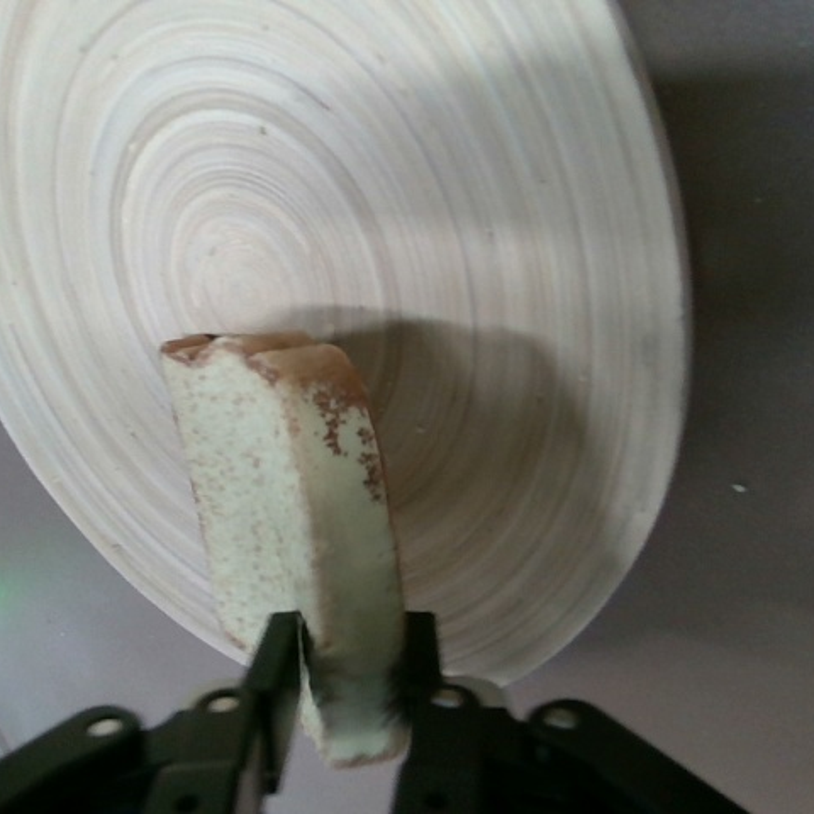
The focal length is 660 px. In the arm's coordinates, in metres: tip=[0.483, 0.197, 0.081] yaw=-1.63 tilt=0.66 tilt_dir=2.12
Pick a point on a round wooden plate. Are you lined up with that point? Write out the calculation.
Round wooden plate: pixel (419, 182)
Where the gripper would land if lowered straight down: (448, 533)
Error right in the picture ≈ -0.016 m
Error up in the picture ≈ 0.103 m
Picture right, in the arm's axes = (cos(yaw), sin(yaw)) = (cos(-1.63), sin(-1.63)) = (-0.059, -0.998)
Picture up, in the arm's axes = (-sin(yaw), cos(yaw)) = (0.998, -0.059)
Move = error right × picture right + error up × picture up = -0.016 × (-0.059, -0.998) + 0.103 × (0.998, -0.059) = (0.104, 0.010) m
Target = tip + move = (0.483, 0.197) + (0.104, 0.010) = (0.587, 0.207) m
Length of the move = √(0.104² + 0.010²) = 0.104 m
Lined up (within 0.02 m)? 0.104 ≥ 0.02, so no
